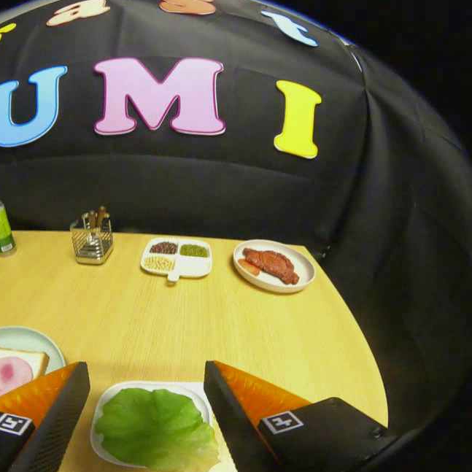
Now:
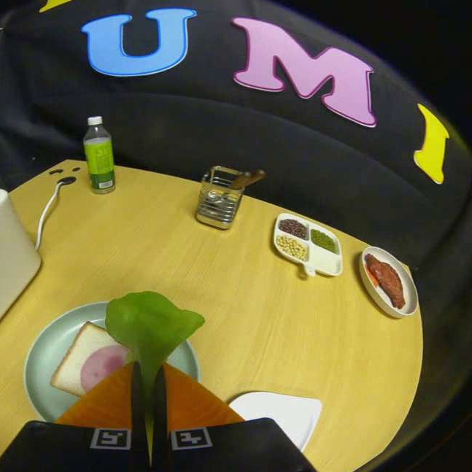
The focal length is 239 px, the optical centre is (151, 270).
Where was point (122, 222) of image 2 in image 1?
[18, 274]
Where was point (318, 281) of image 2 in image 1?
[187, 284]
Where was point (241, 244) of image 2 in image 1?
[113, 272]
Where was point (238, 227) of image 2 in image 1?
[112, 259]
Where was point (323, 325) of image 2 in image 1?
[196, 318]
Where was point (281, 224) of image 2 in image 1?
[151, 248]
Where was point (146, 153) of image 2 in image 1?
[41, 215]
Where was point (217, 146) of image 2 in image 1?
[93, 196]
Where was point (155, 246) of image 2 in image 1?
[41, 287]
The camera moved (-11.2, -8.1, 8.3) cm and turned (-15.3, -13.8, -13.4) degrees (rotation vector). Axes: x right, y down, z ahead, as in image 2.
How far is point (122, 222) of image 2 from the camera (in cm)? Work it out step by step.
In image 1: (18, 274)
Lens distortion: too large to triangulate
Depth by eye ≈ 47.2 cm
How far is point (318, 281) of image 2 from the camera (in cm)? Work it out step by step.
In image 1: (187, 284)
Lens distortion: too large to triangulate
Depth by eye ≈ 35.5 cm
